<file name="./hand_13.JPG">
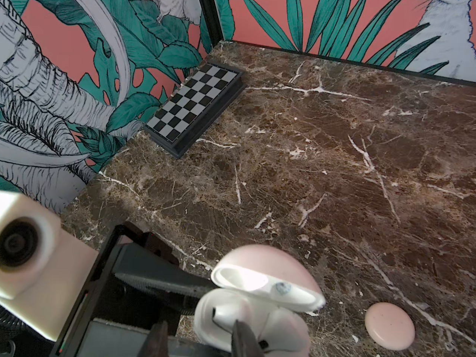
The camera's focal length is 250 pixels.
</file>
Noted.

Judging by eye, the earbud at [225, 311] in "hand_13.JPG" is ten centimetres from the camera.
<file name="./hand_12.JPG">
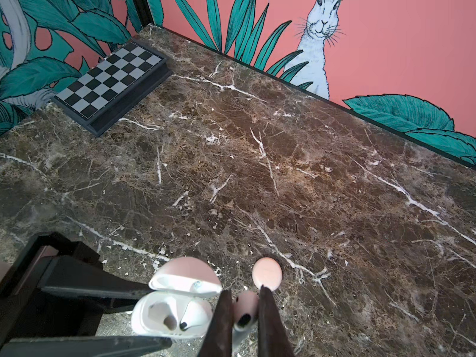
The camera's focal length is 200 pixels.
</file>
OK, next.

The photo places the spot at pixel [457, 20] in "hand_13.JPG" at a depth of fifty centimetres.
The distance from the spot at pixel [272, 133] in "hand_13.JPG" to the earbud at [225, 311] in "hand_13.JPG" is forty-eight centimetres.
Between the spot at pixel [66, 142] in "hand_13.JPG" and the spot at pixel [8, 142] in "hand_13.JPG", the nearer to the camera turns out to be the spot at pixel [8, 142] in "hand_13.JPG".
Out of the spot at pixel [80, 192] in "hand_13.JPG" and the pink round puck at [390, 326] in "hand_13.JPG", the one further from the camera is the spot at pixel [80, 192] in "hand_13.JPG".
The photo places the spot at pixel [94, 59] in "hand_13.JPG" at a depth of fifty-five centimetres.
